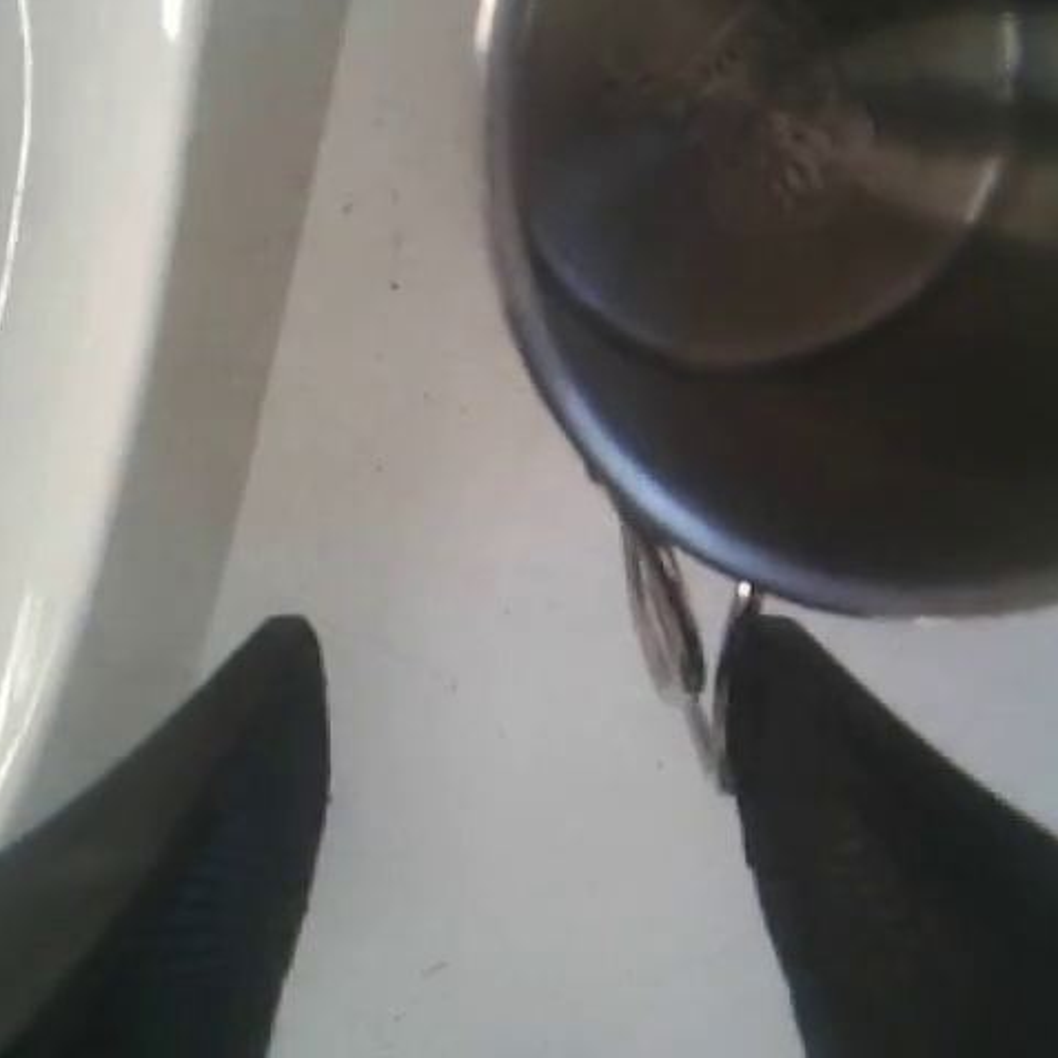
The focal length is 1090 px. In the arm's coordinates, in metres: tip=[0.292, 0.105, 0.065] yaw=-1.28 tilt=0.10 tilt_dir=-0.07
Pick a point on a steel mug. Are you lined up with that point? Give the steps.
Steel mug: pixel (863, 285)
Where the gripper would land: (508, 592)
Offset right in the image ≈ 0.048 m
Offset up in the image ≈ 0.049 m
Image right, in the arm's axes = (cos(yaw), sin(yaw)) = (cos(-1.28), sin(-1.28)) = (0.287, -0.958)
Image up, in the arm's axes = (-sin(yaw), cos(yaw)) = (0.958, 0.287)
Move = offset right * image right + offset up * image up = 0.048 * (0.287, -0.958) + 0.049 * (0.958, 0.287) = (0.061, -0.032) m
New position = tip + move = (0.292, 0.105) + (0.061, -0.032) = (0.353, 0.073) m
Length of the move = sqrt(0.061^2 + (-0.032)^2) = 0.069 m
Lined up (within 0.02 m)? 0.069 >= 0.02, so no
